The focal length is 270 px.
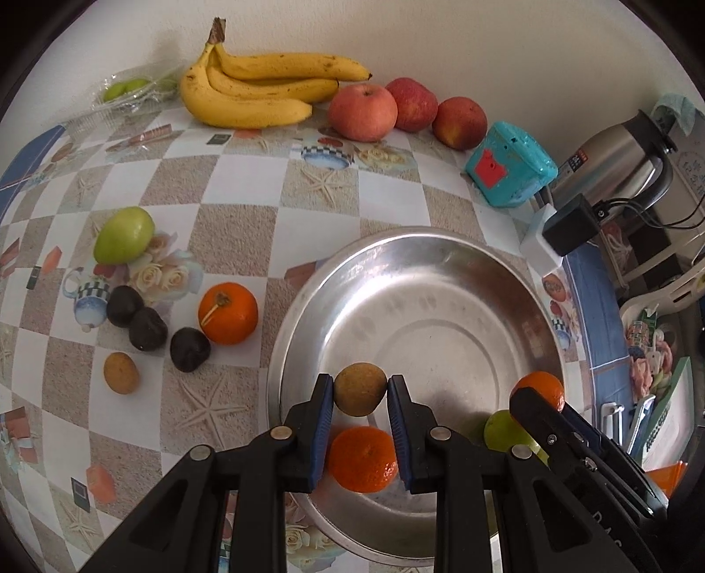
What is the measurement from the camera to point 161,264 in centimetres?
16.0

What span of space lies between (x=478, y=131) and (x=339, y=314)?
1.011 feet

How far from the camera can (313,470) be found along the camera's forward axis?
0.07m

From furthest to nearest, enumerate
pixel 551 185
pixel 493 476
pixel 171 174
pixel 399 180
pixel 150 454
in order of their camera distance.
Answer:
pixel 551 185 → pixel 399 180 → pixel 171 174 → pixel 150 454 → pixel 493 476

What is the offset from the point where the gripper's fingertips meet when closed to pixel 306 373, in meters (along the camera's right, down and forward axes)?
(-0.029, 0.002, 0.022)

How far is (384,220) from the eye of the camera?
0.22m

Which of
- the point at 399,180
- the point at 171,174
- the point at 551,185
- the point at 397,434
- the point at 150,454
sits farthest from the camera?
the point at 551,185

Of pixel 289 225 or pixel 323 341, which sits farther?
pixel 289 225

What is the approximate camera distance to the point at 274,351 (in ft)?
0.43

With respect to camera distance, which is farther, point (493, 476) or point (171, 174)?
point (171, 174)

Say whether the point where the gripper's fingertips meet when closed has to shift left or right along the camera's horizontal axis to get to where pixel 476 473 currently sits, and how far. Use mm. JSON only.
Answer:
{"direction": "right", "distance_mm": 33}

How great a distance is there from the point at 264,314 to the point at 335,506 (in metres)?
0.13

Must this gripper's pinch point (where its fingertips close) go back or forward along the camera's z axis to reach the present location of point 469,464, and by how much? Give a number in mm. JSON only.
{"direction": "back", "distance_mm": 67}

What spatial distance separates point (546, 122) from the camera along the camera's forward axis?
307 millimetres

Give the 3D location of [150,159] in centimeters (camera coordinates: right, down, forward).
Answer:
(-20.9, -15.3, 18.2)

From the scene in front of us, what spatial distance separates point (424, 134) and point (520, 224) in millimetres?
176

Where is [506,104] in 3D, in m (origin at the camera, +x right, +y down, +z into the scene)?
(0.246, -0.339, 0.296)

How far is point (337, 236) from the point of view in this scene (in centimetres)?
20.4

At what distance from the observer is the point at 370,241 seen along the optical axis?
169 mm

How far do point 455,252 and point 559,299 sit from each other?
185mm

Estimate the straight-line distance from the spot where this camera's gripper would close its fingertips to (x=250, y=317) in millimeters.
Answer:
68

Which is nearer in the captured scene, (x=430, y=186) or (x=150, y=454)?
(x=150, y=454)

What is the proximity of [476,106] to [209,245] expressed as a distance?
366 millimetres

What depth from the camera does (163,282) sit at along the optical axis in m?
0.16

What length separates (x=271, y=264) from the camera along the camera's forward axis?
0.18m

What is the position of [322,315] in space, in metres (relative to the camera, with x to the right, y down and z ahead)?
(-0.021, 0.003, 0.160)

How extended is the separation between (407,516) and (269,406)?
0.12 m
